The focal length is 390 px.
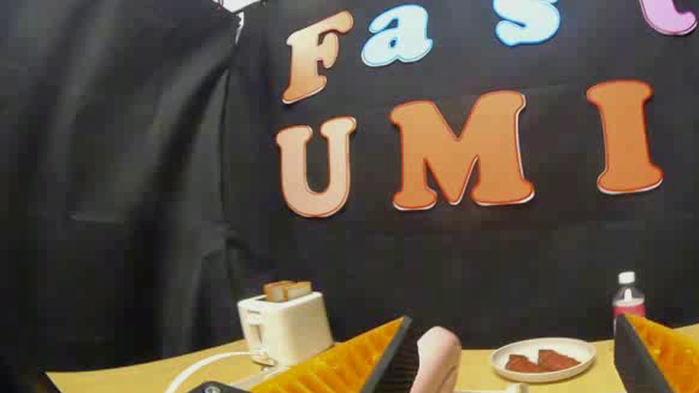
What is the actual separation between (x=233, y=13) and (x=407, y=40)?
78.5 centimetres

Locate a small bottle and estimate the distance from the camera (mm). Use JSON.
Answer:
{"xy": [628, 298], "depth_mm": 527}

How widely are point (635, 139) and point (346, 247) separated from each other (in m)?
0.778

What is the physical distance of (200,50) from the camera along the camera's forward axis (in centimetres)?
124.8

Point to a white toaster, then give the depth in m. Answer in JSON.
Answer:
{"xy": [285, 326], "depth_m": 0.719}

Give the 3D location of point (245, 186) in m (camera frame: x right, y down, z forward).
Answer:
(-0.336, -0.029, 1.229)

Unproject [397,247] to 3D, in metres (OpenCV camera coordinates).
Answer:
(0.111, 0.142, 0.958)

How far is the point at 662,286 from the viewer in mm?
633

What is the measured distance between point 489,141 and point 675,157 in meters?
0.447

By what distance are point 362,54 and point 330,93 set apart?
0.523 ft

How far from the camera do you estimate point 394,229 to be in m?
0.968

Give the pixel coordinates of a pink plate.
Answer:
[428,391]

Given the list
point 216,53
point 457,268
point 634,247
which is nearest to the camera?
point 634,247

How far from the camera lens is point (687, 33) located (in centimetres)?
64.8

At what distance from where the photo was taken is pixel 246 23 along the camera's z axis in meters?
1.381

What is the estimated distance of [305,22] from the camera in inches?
49.76

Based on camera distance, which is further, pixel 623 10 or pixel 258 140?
pixel 258 140

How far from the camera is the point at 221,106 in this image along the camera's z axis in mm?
1294

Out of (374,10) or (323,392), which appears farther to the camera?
(374,10)

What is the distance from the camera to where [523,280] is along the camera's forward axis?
2.601ft
